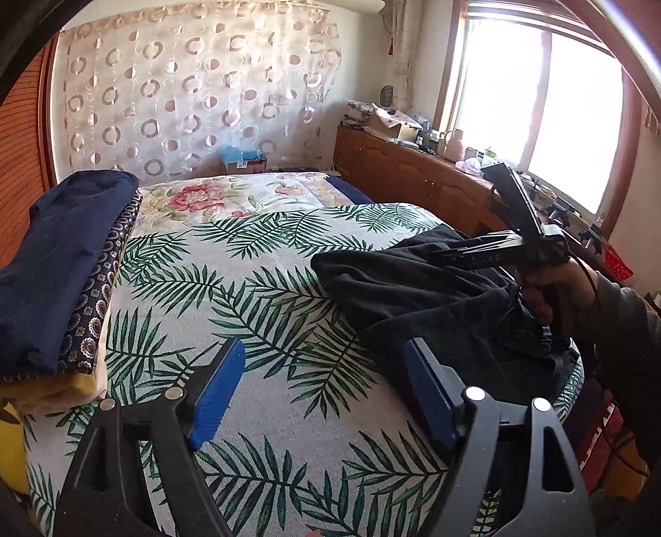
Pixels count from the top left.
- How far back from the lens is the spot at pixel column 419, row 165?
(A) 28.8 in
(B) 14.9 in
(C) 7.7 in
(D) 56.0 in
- (D)
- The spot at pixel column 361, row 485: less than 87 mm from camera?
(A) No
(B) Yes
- (A)
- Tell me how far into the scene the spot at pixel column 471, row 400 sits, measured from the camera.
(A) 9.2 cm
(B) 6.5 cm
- (B)
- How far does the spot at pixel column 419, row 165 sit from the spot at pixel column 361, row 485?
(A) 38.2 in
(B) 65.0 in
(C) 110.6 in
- (B)
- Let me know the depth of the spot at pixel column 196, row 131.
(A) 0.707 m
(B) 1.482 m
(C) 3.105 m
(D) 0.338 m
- (B)
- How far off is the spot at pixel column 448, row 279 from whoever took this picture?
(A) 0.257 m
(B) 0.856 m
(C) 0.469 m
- (A)
